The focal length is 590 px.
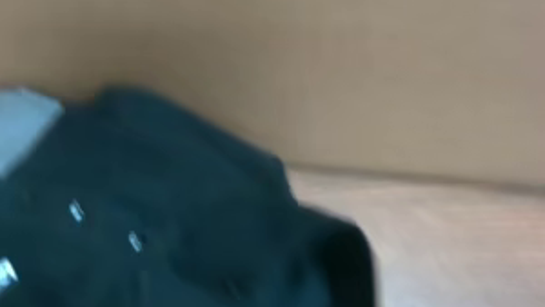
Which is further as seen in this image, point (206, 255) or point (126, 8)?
point (126, 8)

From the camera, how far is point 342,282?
1.155 feet

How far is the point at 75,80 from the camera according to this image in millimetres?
438

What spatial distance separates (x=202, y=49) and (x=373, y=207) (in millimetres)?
238

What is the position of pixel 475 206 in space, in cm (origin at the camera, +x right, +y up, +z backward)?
(18.0, -4.9, -58.3)

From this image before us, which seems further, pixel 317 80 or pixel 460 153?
pixel 460 153

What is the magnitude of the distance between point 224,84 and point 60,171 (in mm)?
150

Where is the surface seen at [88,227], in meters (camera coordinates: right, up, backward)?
(-0.107, -0.043, -0.330)

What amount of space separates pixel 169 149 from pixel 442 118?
23.3 centimetres

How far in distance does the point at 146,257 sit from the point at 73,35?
166 mm

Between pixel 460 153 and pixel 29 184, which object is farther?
pixel 460 153

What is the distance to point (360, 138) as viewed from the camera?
0.523 meters

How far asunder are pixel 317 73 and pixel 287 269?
5.98 inches

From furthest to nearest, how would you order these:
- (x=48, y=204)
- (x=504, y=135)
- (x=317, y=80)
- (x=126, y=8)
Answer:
(x=504, y=135) > (x=317, y=80) > (x=126, y=8) > (x=48, y=204)

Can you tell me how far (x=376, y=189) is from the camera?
57.2cm

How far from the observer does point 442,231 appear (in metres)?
0.564

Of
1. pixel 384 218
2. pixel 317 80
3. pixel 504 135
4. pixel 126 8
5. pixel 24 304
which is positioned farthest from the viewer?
pixel 384 218

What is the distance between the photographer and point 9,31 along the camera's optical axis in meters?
0.384

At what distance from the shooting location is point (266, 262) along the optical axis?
1.044 feet

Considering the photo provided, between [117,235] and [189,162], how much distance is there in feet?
0.213

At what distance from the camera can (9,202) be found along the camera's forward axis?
1.097 feet

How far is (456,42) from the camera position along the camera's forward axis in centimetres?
41.2

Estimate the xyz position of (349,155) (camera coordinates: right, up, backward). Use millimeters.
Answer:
(65, -2, -550)
